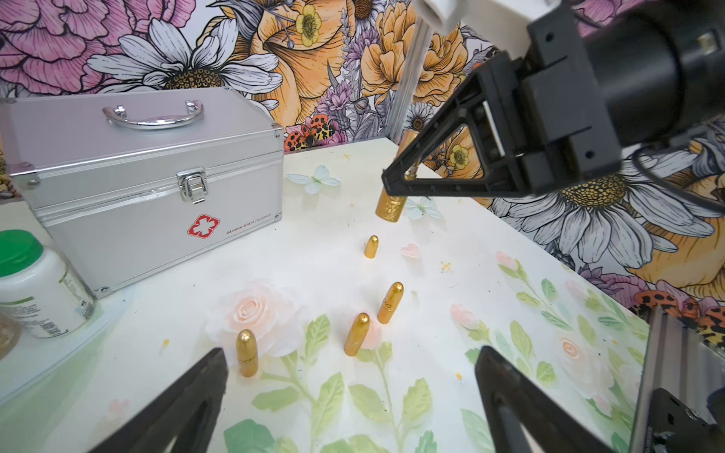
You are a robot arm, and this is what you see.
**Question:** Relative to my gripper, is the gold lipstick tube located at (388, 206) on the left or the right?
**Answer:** Right

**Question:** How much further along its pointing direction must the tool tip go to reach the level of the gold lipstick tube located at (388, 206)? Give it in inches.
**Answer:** 4 inches

